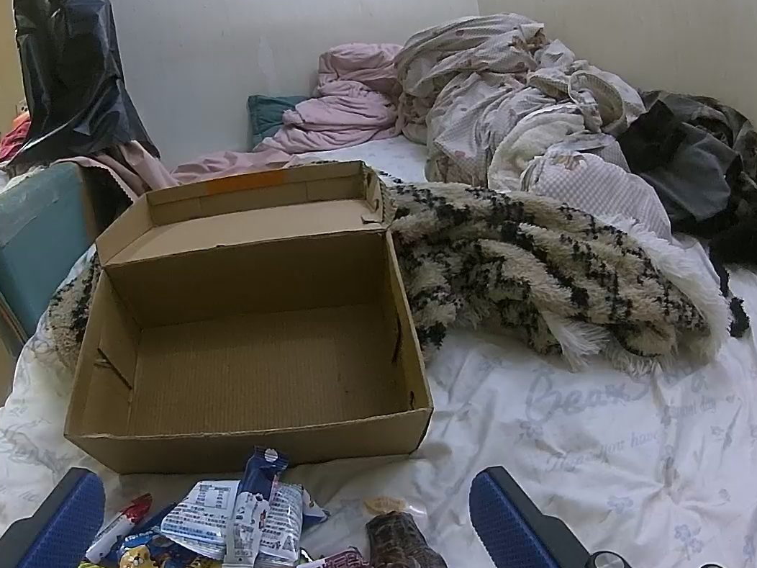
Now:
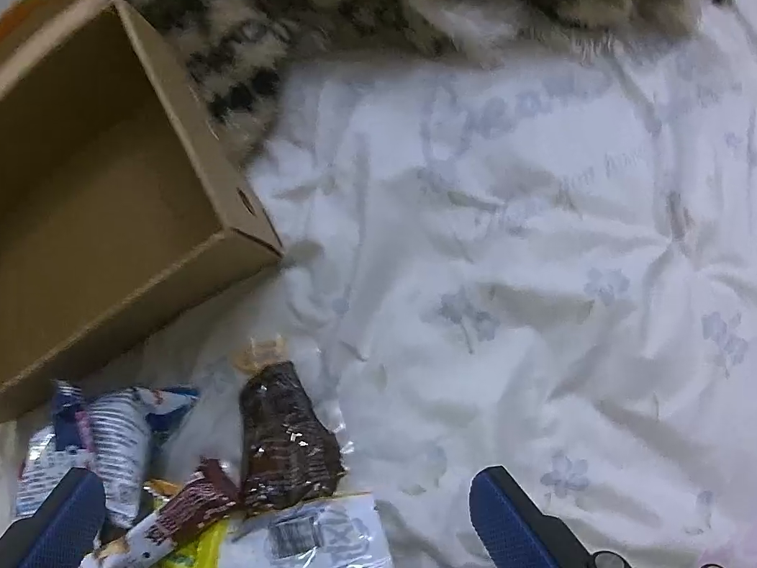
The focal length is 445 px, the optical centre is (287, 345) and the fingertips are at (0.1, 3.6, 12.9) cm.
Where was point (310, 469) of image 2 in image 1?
[433, 565]
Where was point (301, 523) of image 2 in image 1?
out of view
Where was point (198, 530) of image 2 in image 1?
out of view
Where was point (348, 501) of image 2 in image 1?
out of view
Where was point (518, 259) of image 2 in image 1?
[568, 484]
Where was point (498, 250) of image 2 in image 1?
[557, 478]
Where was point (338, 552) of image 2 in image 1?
out of view
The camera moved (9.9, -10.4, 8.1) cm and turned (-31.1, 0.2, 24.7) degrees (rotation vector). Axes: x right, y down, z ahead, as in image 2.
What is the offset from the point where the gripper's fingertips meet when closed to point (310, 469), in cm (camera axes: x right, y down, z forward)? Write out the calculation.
Match in image 1: (433, 565)
Lens distortion: too large to triangulate
Estimated depth ≈ 18.8 cm
Right of the camera ≈ 1.0 cm
Down from the camera ≈ 5.4 cm
Offset = (right, down, depth) - fingertips = (1.0, 5.4, 18.8) - (0.1, 3.6, 12.9) = (0.9, 1.8, 5.9) cm
Between the fingers? no
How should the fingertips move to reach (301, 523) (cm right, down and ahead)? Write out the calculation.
Match in image 1: out of view, so can't triangulate
Estimated depth ≈ 17.1 cm
Right of the camera ≈ 0.6 cm
Down from the camera ≈ 7.3 cm
Offset = (right, down, depth) - fingertips = (0.6, 7.3, 17.1) - (0.1, 3.6, 12.9) = (0.5, 3.7, 4.2) cm
Between the fingers? no
